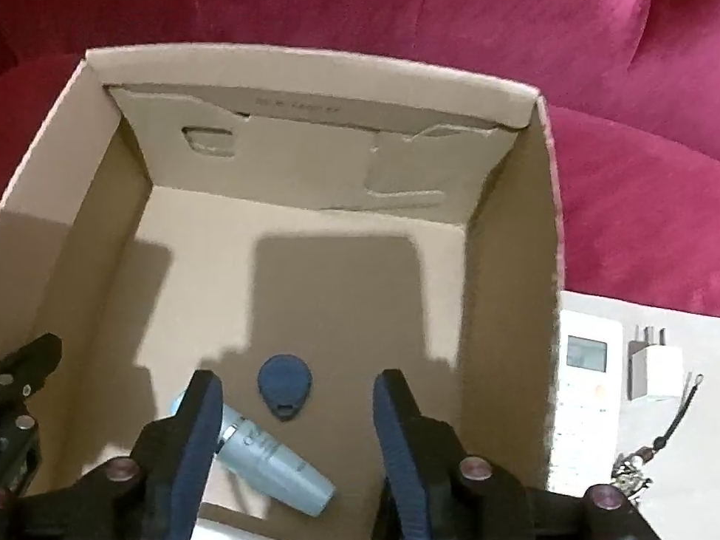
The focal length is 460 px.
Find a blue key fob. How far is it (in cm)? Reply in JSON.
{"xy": [285, 387], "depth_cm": 22.7}
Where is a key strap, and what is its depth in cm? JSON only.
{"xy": [648, 454], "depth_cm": 19.4}
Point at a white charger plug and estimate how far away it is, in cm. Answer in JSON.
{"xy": [655, 366], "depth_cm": 19.5}
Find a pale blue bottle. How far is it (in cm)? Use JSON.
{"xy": [267, 454], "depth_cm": 19.5}
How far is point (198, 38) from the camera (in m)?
0.37
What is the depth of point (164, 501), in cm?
6.9
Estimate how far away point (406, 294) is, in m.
0.25
